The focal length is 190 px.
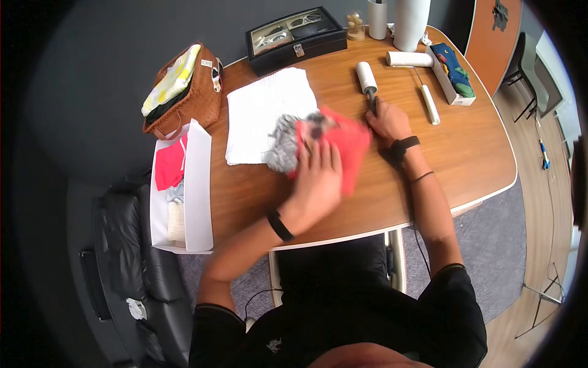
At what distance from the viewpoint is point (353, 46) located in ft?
1.676

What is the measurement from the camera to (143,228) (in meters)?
1.166

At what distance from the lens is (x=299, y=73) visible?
1.689 feet

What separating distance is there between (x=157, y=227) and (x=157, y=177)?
17.2 centimetres

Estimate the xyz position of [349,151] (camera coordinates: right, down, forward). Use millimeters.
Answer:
(104, -68, 389)

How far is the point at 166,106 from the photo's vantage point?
1.464 feet

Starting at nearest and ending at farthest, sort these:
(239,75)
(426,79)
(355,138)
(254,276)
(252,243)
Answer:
(252,243), (355,138), (426,79), (239,75), (254,276)

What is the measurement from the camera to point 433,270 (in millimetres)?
277

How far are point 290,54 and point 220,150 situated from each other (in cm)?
39.6

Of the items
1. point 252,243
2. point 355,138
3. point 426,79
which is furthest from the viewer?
point 426,79

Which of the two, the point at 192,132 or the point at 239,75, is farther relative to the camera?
the point at 239,75

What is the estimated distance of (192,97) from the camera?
452mm

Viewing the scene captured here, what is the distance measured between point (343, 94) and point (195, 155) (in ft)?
1.554

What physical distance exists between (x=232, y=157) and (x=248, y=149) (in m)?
0.053

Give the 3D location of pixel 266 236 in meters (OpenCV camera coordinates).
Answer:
(-0.066, 0.102, 0.347)

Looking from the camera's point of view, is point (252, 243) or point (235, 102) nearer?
point (252, 243)

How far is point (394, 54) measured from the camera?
16.90 inches

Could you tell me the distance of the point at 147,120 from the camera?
44.7 cm

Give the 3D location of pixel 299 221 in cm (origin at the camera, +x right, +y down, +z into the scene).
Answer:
(-0.2, 6.7, 33.1)

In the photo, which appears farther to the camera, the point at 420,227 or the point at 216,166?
the point at 216,166

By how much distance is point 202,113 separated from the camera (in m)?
0.541

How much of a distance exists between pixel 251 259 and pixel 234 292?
1.235 meters

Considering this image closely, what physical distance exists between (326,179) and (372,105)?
0.259 m
